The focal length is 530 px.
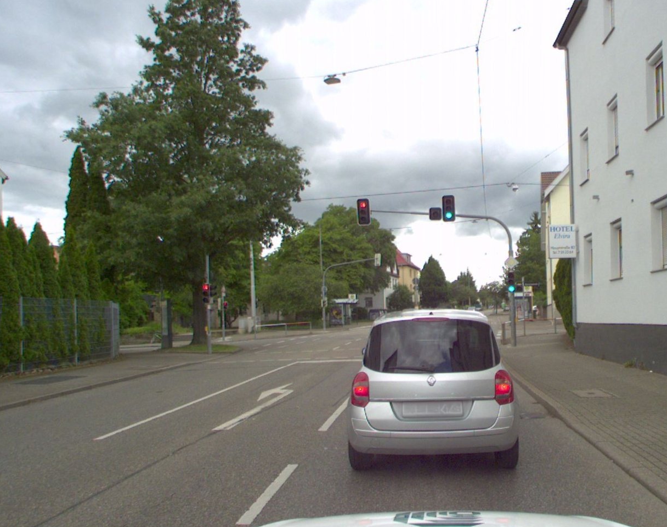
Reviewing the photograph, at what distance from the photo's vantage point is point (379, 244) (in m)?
69.9

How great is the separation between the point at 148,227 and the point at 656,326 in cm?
1956

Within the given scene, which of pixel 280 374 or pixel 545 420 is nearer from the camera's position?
pixel 545 420

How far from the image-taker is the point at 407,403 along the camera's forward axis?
472 cm

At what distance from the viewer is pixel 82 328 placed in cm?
1908

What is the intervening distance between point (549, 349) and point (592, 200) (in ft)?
18.3

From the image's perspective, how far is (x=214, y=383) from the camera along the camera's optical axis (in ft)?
43.4

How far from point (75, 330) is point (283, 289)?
33.7m

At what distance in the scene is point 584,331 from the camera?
14.5 m

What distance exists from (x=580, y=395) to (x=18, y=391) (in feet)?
39.9

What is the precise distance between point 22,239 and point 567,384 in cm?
1541

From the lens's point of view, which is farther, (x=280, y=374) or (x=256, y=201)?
(x=256, y=201)

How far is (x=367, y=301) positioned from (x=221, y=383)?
60.8 m

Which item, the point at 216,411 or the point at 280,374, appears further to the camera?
the point at 280,374

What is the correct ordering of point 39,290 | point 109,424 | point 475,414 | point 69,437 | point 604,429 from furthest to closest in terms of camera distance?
point 39,290, point 109,424, point 69,437, point 604,429, point 475,414

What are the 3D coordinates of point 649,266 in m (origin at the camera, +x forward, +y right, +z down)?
(10.10, 6.58, 0.02)

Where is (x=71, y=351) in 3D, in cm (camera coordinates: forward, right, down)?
(1839, -801, 280)

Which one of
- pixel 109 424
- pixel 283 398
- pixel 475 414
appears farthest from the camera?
pixel 283 398

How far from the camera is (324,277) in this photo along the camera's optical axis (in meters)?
54.0

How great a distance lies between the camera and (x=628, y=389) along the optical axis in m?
8.13

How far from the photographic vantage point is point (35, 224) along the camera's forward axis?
18118 millimetres

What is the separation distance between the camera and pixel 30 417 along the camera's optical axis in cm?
1017

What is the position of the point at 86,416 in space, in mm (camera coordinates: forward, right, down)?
(9603, -3999, 2555)
